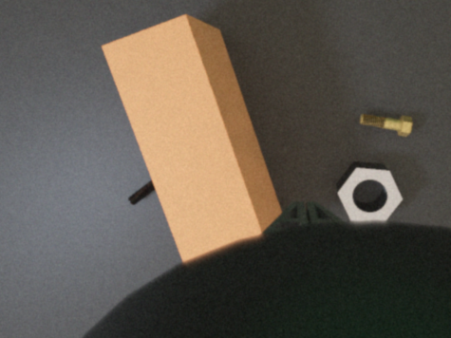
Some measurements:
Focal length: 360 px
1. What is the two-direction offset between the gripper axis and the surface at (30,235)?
Left by 0.219 m / down by 0.106 m.
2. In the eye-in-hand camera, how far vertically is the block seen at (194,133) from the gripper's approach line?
Up by 0.005 m.
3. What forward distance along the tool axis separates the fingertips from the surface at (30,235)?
0.161 m.
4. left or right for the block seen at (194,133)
Left.
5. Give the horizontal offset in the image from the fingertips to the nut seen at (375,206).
Right by 0.061 m.
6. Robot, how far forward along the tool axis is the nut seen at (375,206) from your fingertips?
0.127 m.
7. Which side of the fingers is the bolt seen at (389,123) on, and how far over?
Right by 0.069 m.
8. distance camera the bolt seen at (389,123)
0.253 m.
